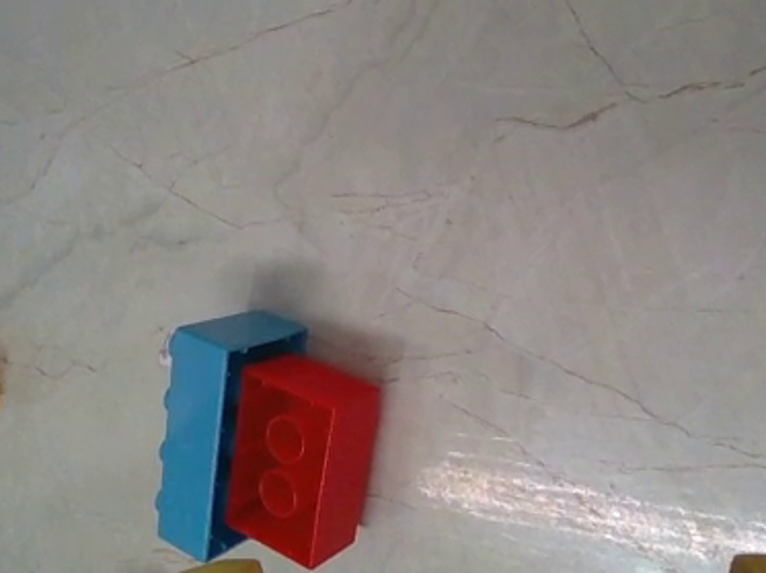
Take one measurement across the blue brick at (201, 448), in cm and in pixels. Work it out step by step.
True size ≈ 6.8 cm
Edges: (171, 542), (247, 312)
Apparent size = √((247 − 171)² + (542 − 312)²) = 242 px
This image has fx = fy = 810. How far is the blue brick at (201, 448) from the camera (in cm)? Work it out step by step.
Depth = focal length × true size ÷ apparent size = 810 × 6.8 ÷ 242 = 22.8 cm
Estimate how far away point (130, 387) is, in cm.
27.2
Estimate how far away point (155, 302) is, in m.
0.260
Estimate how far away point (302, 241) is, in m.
0.228
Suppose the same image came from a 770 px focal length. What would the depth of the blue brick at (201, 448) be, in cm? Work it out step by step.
Depth = focal length × true size ÷ apparent size = 770 × 6.8 ÷ 242 = 21.6 cm
